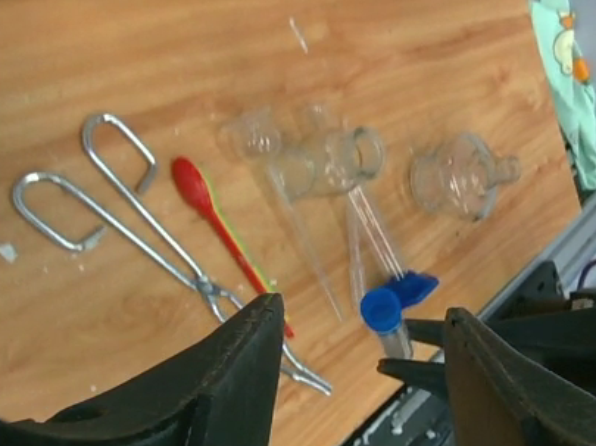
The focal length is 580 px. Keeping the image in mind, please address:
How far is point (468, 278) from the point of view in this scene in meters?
0.552

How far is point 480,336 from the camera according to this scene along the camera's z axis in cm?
11.1

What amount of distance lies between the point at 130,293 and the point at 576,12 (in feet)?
2.211

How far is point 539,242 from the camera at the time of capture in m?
0.645

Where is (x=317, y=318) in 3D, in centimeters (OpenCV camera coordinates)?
(1.5, 7.2, 42.9)

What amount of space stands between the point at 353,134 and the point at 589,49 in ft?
1.760

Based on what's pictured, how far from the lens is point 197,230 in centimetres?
37.5

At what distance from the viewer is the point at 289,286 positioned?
1.365ft

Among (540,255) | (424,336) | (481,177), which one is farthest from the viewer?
(540,255)

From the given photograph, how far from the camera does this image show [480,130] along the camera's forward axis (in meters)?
0.585

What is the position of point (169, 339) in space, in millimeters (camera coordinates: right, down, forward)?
(-77, 71, 357)

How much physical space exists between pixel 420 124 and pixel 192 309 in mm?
278

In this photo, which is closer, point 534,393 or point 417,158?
point 534,393

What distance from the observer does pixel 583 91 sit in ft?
2.394

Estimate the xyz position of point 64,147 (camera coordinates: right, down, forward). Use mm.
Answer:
(-126, -41, 329)

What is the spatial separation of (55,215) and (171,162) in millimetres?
76

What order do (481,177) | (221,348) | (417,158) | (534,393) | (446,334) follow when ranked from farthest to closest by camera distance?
1. (417,158)
2. (481,177)
3. (446,334)
4. (221,348)
5. (534,393)

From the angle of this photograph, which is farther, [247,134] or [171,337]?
[247,134]

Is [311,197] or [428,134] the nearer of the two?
[311,197]

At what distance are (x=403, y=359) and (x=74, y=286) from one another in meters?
0.192

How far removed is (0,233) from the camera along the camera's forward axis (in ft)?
1.006

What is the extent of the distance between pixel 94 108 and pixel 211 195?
0.082 metres

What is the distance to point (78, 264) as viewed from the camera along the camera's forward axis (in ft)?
1.078
